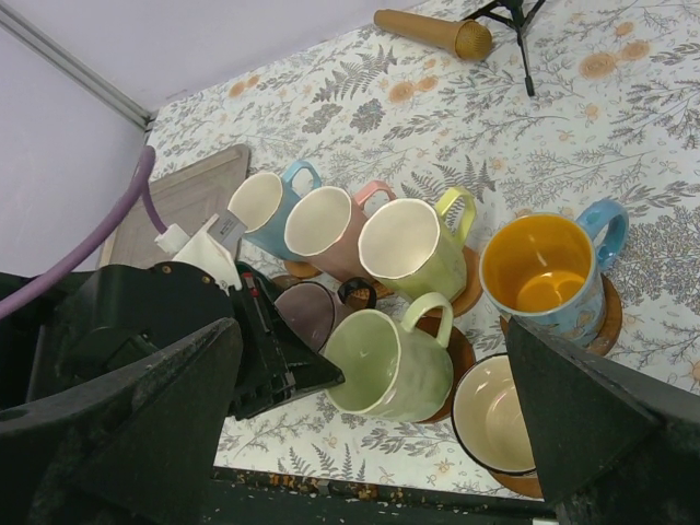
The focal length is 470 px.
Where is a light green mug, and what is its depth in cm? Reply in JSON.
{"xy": [372, 350], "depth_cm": 43.8}
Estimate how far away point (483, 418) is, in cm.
37.2
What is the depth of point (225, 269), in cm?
35.0
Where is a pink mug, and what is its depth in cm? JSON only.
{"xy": [327, 219], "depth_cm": 50.5}
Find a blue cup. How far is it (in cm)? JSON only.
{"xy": [543, 263], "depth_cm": 43.6}
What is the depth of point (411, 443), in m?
0.47
